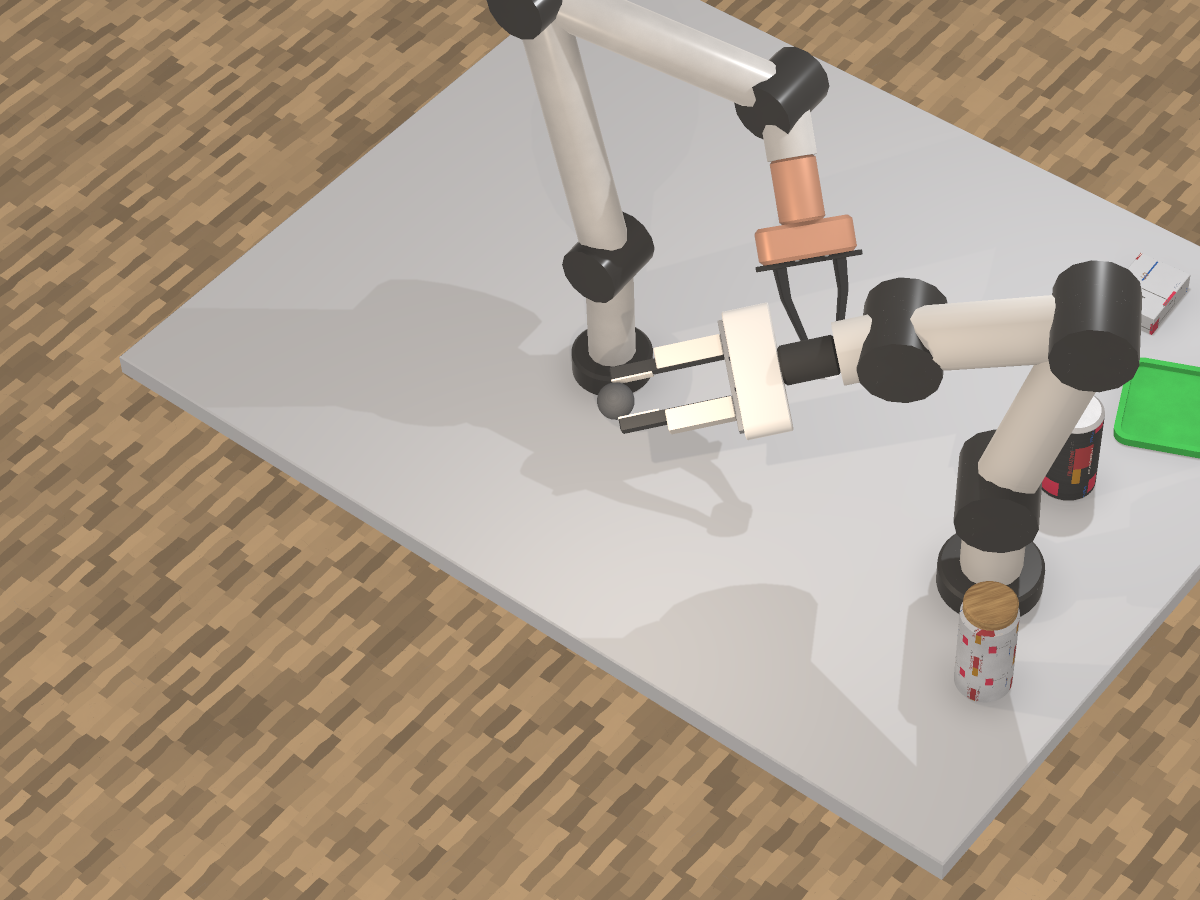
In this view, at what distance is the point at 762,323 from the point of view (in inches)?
129.23

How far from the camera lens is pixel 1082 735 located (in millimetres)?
4220

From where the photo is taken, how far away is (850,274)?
3.760 m

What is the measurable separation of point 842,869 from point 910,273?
2.729 ft

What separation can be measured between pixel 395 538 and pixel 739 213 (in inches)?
25.09

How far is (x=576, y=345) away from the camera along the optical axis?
11.964 feet

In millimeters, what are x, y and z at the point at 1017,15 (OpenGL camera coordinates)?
(696, 724, -5205)

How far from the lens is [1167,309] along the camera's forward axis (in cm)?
368.7

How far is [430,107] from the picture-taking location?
3.981 meters

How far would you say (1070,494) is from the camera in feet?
11.478

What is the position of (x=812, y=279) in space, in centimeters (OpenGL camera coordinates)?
(25.6, 20.5, -375.6)

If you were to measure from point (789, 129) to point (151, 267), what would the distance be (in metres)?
1.752

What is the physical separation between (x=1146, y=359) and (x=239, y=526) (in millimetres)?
1465

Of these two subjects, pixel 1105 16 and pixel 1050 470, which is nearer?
pixel 1050 470

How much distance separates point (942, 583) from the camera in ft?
11.163

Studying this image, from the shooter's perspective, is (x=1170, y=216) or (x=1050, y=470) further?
(x=1170, y=216)

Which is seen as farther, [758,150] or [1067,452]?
[758,150]
